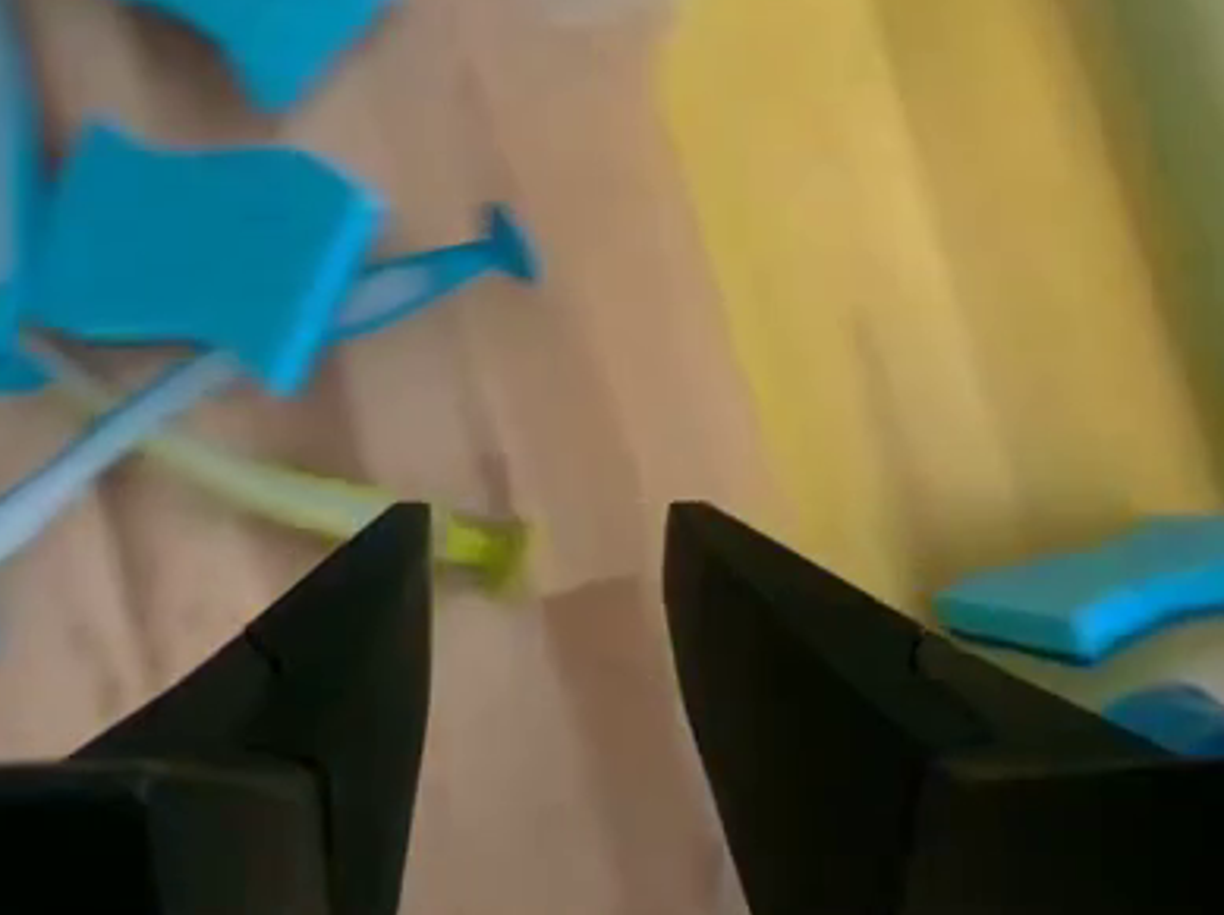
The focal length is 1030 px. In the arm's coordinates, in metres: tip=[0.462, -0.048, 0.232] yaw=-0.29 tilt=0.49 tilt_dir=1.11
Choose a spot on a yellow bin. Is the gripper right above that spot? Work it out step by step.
Yellow bin: pixel (951, 212)
Where the gripper would land: (435, 507)
Error right in the picture ≈ 0.190 m
Error up in the picture ≈ 0.107 m
Picture right, in the arm's axes = (cos(yaw), sin(yaw)) = (cos(-0.29), sin(-0.29)) = (0.958, -0.286)
Picture up, in the arm's axes = (-sin(yaw), cos(yaw)) = (0.286, 0.958)
Move = error right × picture right + error up × picture up = 0.190 × (0.958, -0.286) + 0.107 × (0.286, 0.958) = (0.213, 0.048) m
New position = tip + move = (0.462, -0.048) + (0.213, 0.048) = (0.675, 0.000) m
Length of the move = √(0.213² + 0.048²) = 0.218 m
Lined up (within 0.02 m)? 0.218 ≥ 0.02, so no
